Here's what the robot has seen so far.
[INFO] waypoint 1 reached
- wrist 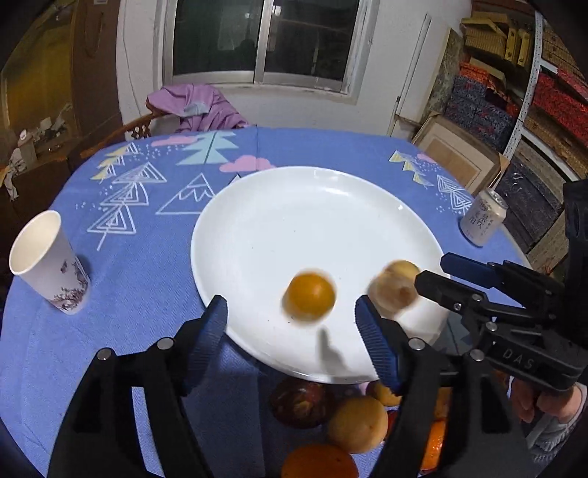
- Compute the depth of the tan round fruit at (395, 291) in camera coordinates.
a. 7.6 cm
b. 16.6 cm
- b.
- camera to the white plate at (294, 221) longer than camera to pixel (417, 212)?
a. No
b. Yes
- a.
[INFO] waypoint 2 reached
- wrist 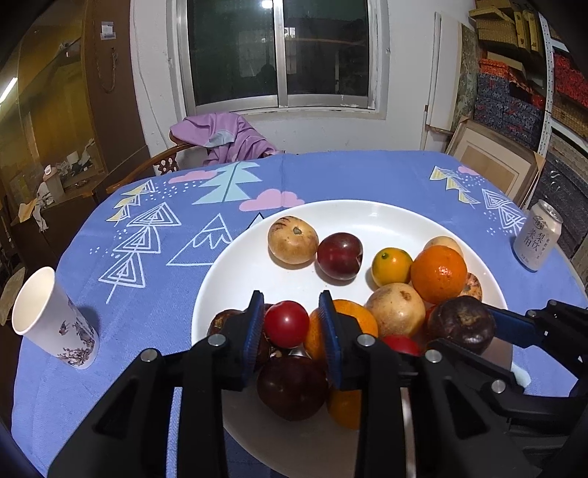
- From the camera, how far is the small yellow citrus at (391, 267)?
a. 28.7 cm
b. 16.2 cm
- b.
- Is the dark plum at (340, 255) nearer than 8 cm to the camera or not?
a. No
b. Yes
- a.
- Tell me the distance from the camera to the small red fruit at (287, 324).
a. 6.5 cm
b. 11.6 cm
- b.
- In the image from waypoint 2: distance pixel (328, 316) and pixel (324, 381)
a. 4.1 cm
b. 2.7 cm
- a.
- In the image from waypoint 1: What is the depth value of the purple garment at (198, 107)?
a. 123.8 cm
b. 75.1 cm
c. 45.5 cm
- b.
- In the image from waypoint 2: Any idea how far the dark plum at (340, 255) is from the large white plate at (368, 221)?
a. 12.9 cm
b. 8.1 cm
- b.
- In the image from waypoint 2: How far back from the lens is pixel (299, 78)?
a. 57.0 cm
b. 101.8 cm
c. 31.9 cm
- b.
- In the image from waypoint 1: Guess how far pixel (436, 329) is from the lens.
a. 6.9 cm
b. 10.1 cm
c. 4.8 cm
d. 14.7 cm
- d.
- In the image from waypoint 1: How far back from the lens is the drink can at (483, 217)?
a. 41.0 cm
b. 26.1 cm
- b.
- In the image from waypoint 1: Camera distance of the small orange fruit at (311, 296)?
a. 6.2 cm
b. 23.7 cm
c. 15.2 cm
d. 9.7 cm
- c.
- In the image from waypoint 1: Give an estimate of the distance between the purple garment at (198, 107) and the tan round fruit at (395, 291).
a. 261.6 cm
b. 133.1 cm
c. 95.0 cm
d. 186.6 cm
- c.
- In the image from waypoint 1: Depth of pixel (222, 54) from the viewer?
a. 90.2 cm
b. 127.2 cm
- a.
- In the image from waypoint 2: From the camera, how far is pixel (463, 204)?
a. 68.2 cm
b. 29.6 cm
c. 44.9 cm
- b.
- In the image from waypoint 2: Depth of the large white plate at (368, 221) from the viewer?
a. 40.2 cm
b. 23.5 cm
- b.
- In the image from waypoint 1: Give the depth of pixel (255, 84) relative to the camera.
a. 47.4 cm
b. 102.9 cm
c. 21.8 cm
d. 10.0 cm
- b.
